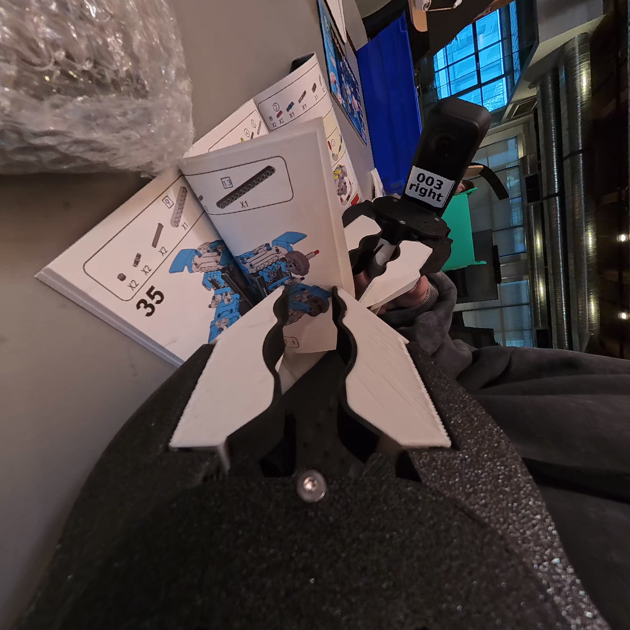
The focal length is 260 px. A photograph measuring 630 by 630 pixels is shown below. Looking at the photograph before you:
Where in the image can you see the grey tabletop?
(51,375)

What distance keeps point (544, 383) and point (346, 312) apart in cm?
35.3

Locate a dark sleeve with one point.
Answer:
(511, 392)

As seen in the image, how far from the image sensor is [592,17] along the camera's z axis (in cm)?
355.6

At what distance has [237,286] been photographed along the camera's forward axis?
15.6 centimetres

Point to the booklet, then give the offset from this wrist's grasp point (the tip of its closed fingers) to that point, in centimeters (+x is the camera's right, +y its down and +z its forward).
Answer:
(112, 272), offset (-7.7, -0.2, -5.2)

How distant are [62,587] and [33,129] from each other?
0.297 feet

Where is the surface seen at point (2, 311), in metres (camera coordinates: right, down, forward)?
(-0.091, -0.001, 0.077)

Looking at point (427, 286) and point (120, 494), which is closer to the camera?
point (120, 494)

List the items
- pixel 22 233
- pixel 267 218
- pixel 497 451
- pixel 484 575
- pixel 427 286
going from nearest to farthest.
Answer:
pixel 484 575
pixel 497 451
pixel 22 233
pixel 267 218
pixel 427 286

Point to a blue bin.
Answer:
(388, 102)

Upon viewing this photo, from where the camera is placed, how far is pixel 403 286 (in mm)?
181

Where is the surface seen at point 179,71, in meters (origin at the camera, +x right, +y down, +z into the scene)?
(-0.046, -0.083, 0.090)

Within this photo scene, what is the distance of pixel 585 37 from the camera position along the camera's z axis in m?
3.865

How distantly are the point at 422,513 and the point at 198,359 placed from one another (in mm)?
73

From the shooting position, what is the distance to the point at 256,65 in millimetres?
212

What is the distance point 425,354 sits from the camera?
0.293 feet

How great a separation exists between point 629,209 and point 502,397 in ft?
15.599

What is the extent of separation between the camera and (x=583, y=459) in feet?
0.770

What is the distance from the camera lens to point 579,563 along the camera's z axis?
176 mm

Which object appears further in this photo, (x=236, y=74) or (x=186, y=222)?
(x=236, y=74)
